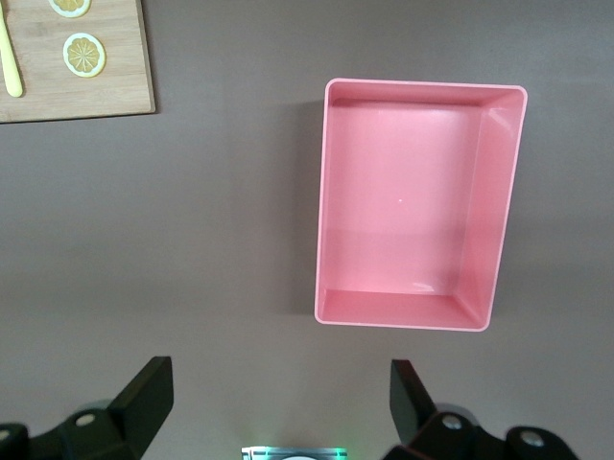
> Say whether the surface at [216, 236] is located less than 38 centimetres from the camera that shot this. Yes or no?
No.
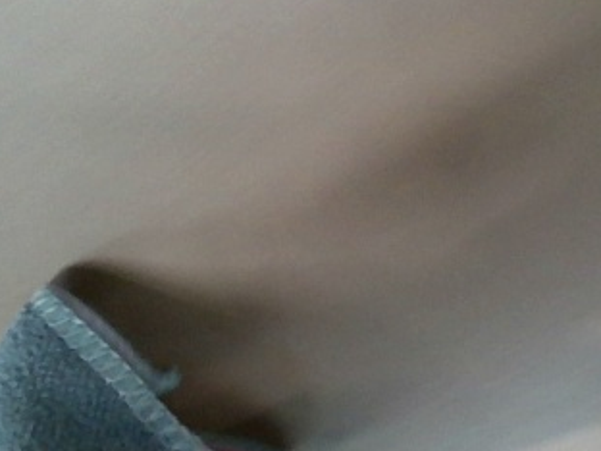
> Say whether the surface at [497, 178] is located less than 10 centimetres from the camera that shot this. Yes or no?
No.
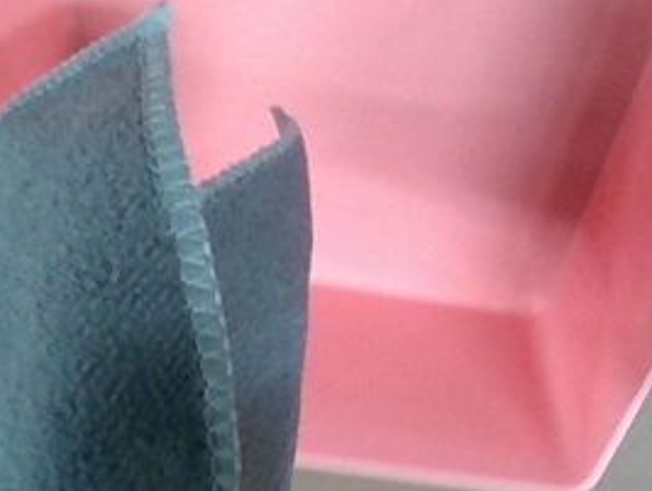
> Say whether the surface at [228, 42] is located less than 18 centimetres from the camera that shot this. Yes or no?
No.
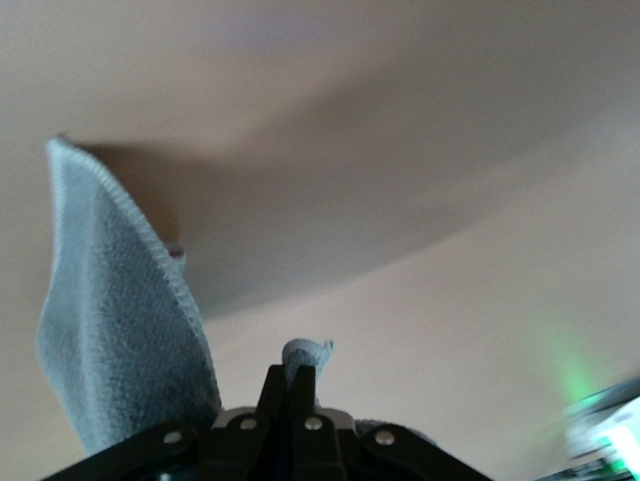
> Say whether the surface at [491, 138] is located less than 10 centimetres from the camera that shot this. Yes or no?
No.
